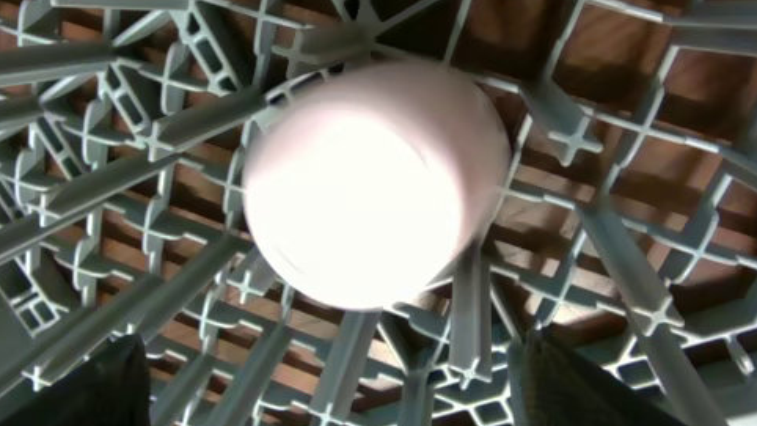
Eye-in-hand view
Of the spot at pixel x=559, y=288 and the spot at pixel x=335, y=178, the spot at pixel x=335, y=178 is higher.
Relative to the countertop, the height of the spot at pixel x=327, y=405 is 0.08 metres.
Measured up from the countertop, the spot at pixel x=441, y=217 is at 0.10 metres.
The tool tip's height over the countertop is 0.14 metres.
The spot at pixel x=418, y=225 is 0.10 metres above the countertop.
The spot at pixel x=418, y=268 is 0.10 metres above the countertop.
